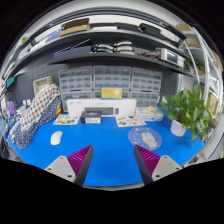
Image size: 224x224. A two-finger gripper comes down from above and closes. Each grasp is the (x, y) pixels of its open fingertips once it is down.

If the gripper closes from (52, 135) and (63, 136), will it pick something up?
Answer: Yes

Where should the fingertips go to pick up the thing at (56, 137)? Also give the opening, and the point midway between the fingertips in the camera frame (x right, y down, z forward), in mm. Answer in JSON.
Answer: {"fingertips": [[50, 139], [62, 139]], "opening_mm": 89, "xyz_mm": [-327, 161, 417]}

